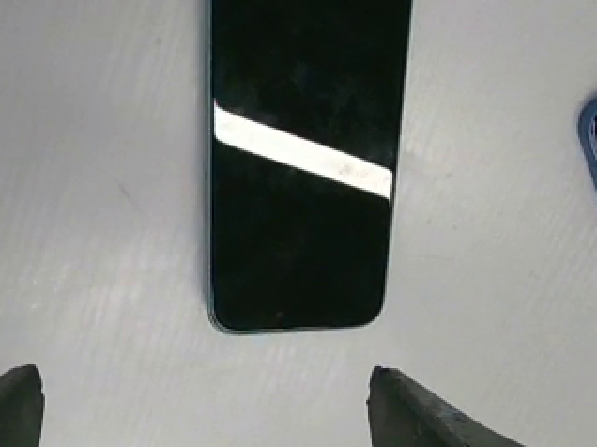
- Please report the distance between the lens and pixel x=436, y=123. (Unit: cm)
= 28.6
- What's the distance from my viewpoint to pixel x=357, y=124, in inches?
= 10.7
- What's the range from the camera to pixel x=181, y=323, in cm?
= 28.7
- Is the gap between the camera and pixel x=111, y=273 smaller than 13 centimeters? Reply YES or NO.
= NO
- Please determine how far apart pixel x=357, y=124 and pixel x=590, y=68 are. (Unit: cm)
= 9.2
